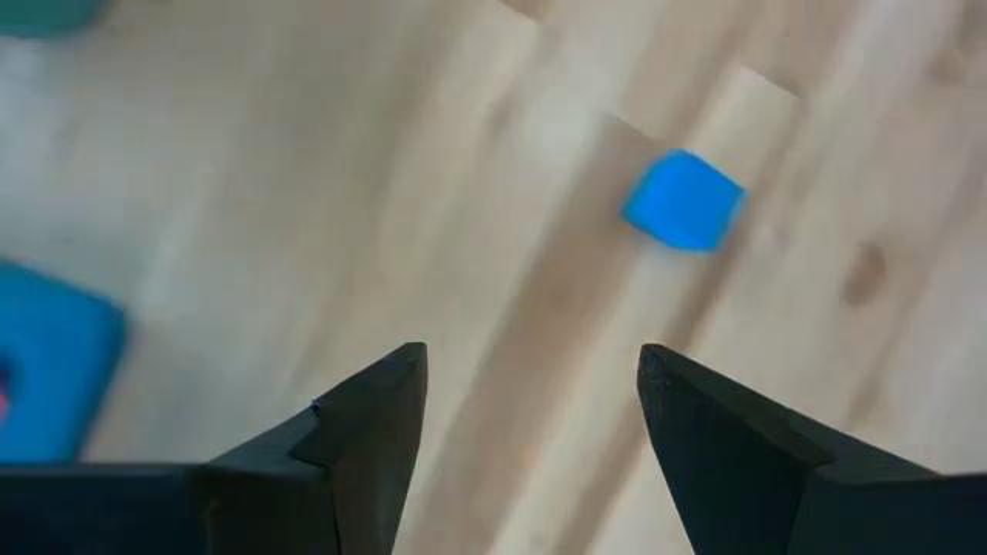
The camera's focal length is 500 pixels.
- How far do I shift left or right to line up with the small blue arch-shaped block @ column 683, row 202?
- Right 6.3 cm.
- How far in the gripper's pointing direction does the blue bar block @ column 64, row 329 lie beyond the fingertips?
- 8.0 cm.
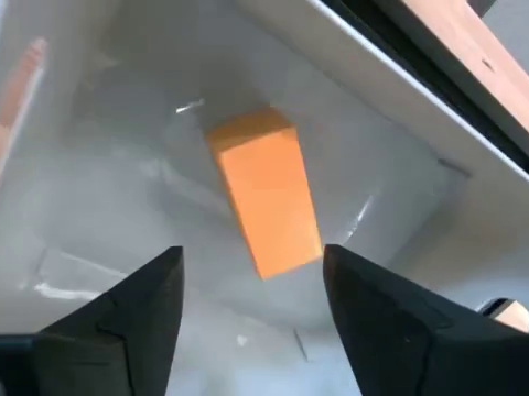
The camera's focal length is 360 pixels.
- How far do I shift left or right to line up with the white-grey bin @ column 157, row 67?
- Left 3.6 cm.
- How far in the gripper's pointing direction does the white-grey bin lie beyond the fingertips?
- 5.0 cm.
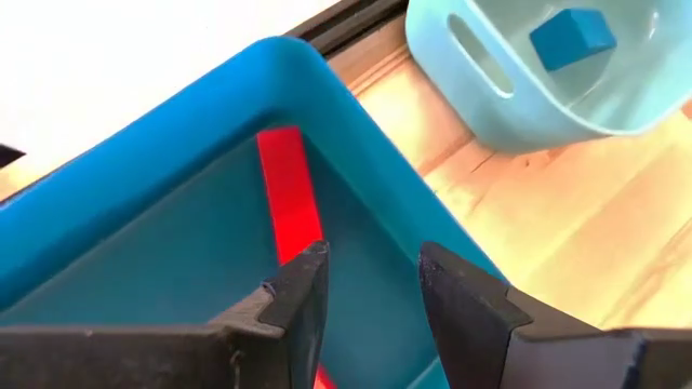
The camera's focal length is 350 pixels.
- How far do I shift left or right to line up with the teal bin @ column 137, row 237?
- Left 12.3 cm.
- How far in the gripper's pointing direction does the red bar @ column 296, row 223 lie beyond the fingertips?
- 7.2 cm.
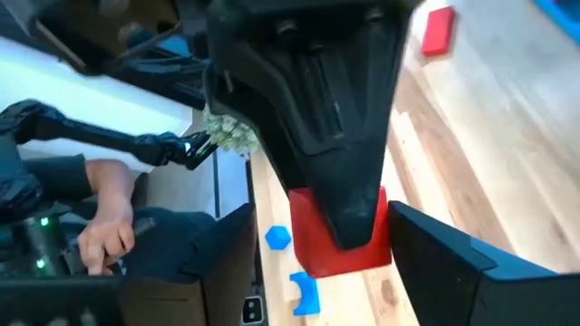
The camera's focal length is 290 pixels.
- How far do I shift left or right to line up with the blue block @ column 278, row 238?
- Left 4.0 cm.
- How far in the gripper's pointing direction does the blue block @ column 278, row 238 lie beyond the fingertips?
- 33.9 cm.
